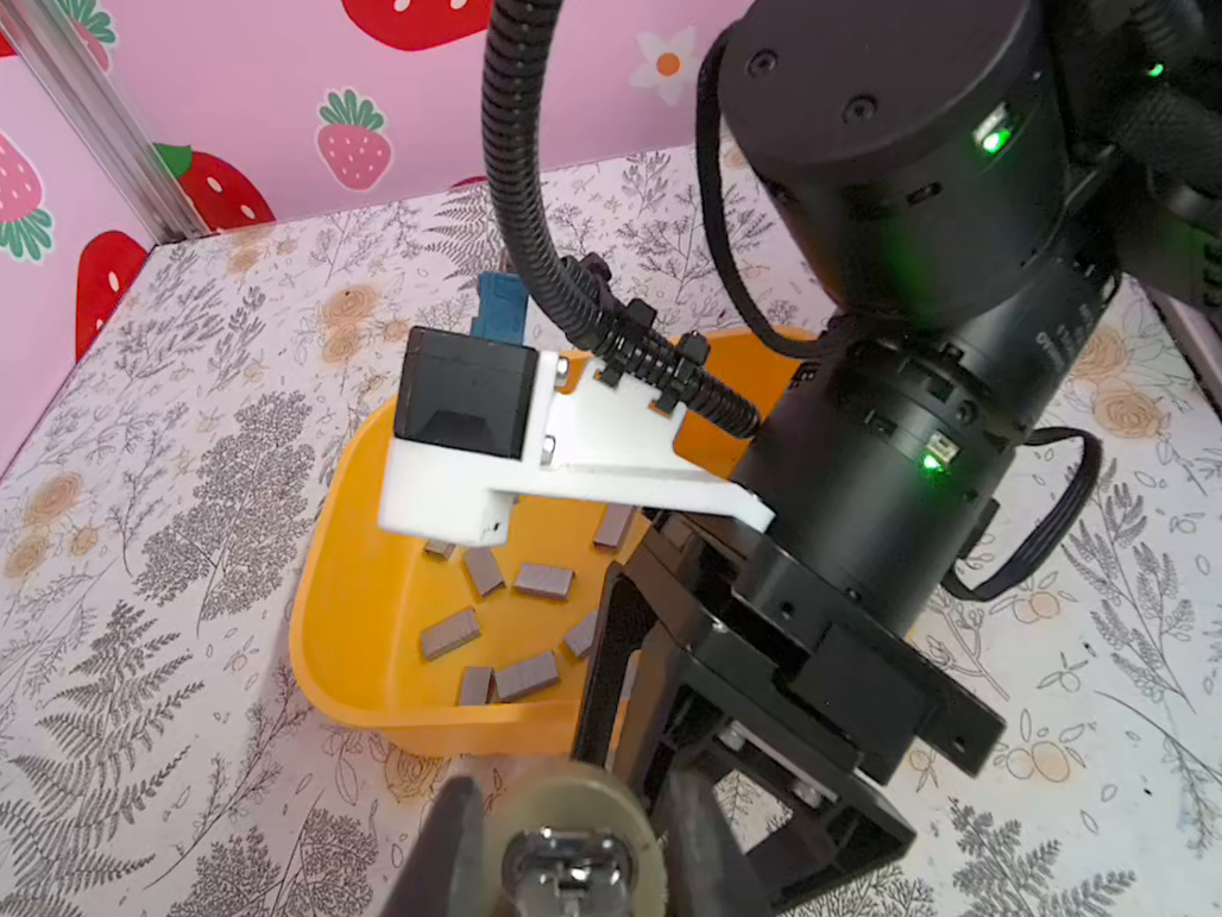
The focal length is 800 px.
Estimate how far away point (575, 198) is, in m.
0.59
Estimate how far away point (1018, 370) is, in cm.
18.8
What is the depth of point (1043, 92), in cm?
14.3
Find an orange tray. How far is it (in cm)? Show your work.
Position in the image: (378, 590)
Opposite edges: (310, 545), (562, 638)
Span in the image = sqrt((562 - 310)**2 + (638 - 545)**2) = 269 px
Actual span ~ 11.8 cm
Depth = focal length * actual span / span in the image = 800 * 11.8 / 269 = 35.1 cm
